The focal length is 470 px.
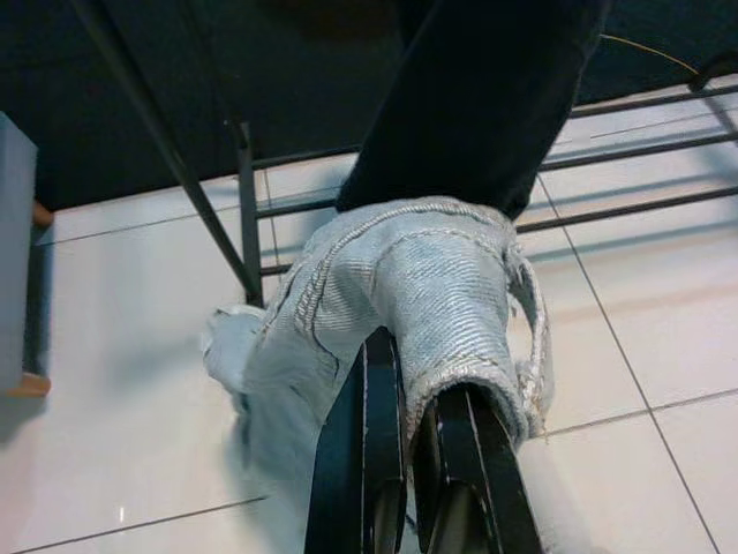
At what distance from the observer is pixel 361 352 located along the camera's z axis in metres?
0.08

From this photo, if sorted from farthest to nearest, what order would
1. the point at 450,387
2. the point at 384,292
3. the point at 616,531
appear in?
the point at 616,531 → the point at 384,292 → the point at 450,387

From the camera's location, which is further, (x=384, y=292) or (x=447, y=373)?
(x=384, y=292)

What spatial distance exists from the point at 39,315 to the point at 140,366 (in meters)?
0.23

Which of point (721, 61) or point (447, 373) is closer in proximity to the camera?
point (447, 373)

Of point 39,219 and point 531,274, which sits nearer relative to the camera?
point 531,274

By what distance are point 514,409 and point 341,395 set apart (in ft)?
0.09

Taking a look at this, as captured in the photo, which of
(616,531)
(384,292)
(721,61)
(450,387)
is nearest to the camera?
(450,387)

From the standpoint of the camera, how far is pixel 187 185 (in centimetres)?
46.3

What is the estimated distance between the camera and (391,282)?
4.26 inches

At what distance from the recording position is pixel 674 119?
1.01 metres

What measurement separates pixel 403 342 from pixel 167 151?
0.42 meters

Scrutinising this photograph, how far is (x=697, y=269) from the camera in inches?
33.06

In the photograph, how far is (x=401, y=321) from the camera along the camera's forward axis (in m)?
0.09

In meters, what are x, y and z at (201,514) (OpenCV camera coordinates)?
(-0.262, 0.363, 0.714)

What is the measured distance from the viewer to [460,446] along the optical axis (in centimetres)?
6.8

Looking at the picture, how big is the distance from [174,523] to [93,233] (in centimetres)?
57.5

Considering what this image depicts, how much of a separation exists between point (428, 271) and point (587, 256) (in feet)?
2.78

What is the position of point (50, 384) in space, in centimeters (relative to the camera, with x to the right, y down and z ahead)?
(-56.1, 18.9, 81.3)

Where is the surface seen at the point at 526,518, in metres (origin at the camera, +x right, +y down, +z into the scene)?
(0.020, 0.032, 0.062)

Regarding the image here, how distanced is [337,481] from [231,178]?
1.00m

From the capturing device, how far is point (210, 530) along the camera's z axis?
0.70 metres

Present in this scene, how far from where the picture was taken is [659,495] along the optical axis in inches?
27.55
